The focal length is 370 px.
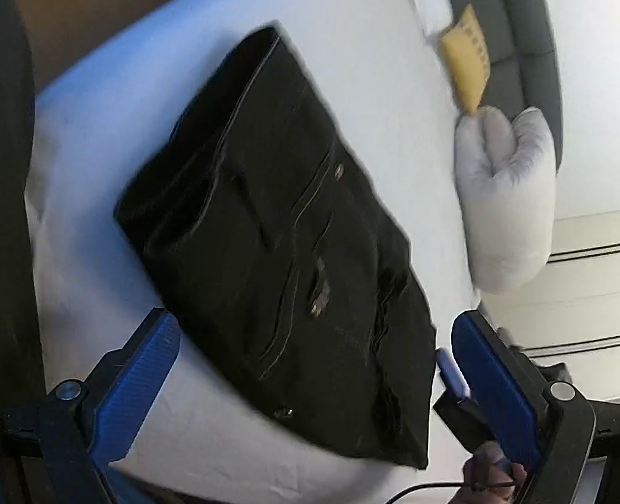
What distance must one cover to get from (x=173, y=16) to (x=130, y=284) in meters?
0.192

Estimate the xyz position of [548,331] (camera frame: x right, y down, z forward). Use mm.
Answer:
(1818, 652, 2383)

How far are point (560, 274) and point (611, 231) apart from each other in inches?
21.18

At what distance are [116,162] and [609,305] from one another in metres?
3.041

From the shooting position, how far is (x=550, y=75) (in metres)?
1.438

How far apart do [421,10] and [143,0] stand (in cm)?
98.1

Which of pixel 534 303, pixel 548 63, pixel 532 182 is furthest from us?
pixel 534 303

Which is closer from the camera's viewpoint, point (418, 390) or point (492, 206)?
point (418, 390)

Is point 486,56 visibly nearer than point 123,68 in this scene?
No

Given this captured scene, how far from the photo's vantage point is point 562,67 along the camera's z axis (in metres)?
1.437

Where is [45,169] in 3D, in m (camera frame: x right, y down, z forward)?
(-0.135, -0.038, 0.150)

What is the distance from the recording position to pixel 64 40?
0.570 metres

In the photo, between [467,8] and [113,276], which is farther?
[467,8]

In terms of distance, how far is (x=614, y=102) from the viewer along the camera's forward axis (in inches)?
56.29

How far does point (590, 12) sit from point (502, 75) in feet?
2.143

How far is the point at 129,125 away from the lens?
0.192 meters

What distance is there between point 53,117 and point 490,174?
1.339 m

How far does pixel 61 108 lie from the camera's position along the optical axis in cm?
15.7

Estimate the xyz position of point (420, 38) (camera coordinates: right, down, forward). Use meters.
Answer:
(0.376, -0.714, 1.064)

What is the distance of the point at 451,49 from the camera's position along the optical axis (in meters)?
1.227

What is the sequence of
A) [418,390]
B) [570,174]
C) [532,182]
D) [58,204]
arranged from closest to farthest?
[58,204] < [418,390] < [532,182] < [570,174]

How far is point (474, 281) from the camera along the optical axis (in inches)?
51.14

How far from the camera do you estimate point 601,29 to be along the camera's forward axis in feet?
3.891
